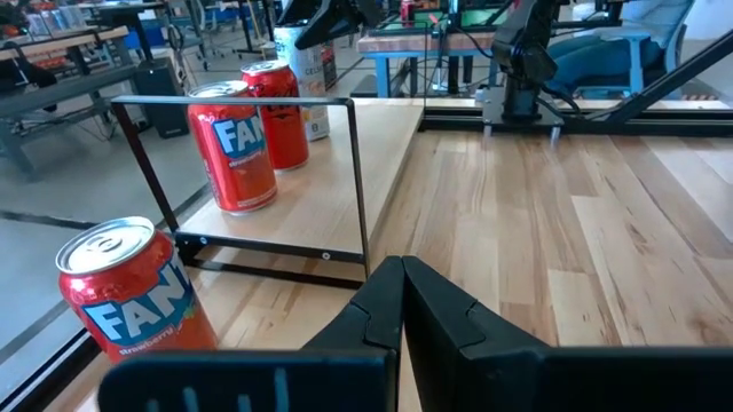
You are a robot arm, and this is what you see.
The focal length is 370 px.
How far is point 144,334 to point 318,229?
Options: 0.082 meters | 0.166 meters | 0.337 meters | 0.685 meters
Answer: 0.166 meters
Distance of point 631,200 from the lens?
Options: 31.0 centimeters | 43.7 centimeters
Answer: 43.7 centimeters
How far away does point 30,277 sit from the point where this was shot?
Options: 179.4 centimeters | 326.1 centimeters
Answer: 179.4 centimeters
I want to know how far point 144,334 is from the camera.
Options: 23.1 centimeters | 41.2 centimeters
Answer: 23.1 centimeters
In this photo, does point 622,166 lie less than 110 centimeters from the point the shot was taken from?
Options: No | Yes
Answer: Yes
